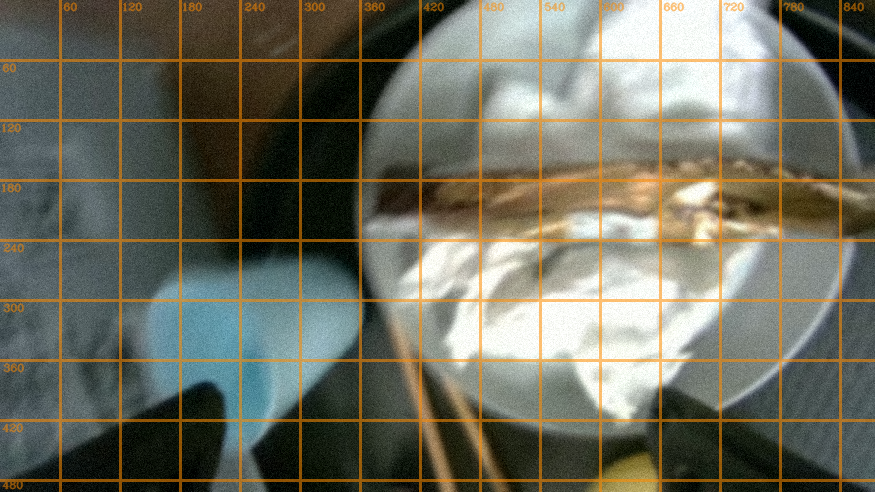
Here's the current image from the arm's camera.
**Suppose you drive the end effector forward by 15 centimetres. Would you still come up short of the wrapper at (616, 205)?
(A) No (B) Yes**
(A) No

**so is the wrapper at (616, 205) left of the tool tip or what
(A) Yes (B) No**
(B) No

